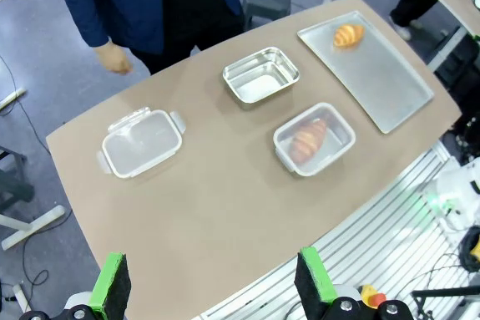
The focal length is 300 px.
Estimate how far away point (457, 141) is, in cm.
170.7
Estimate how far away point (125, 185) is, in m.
0.708
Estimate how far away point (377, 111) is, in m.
0.772
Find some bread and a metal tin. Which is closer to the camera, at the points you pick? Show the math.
Bread: at (308, 139), depth ≈ 71.5 cm
Metal tin: at (265, 73), depth ≈ 81.3 cm
Compare the depths: 71.5 < 81.3
Closer: bread
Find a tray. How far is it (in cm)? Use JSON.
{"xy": [381, 79], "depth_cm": 80.8}
